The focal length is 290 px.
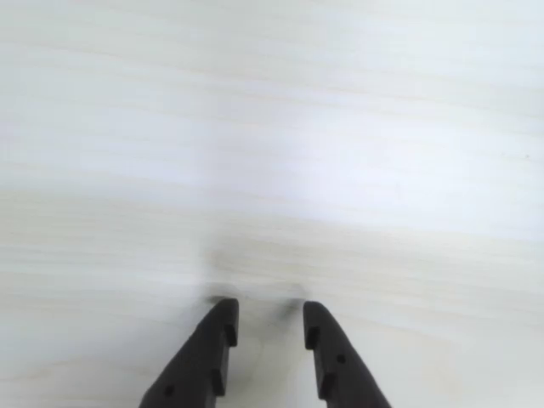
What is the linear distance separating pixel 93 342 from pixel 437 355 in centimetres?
16.4

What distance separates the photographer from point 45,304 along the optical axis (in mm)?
136

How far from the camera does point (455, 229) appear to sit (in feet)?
0.458

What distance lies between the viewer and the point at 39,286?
0.445ft

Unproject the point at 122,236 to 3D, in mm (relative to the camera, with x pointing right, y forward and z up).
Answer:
(-58, 136, -6)

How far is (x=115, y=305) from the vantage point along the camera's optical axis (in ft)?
0.452

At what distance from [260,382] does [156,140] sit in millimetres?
123

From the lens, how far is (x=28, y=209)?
0.134 m

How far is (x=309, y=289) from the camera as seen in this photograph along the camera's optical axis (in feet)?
0.458

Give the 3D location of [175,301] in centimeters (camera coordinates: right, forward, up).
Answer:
(-3.4, 13.8, -3.7)

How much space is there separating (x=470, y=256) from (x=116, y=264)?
0.166m

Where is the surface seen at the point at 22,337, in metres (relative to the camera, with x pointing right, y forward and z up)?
(-0.105, 0.137, -0.053)

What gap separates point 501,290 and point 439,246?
0.038m

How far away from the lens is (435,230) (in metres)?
0.140

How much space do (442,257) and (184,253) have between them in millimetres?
122

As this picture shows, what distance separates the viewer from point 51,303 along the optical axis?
0.136 m

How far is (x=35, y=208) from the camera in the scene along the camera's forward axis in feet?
0.439

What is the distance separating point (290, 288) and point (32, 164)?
0.131 meters
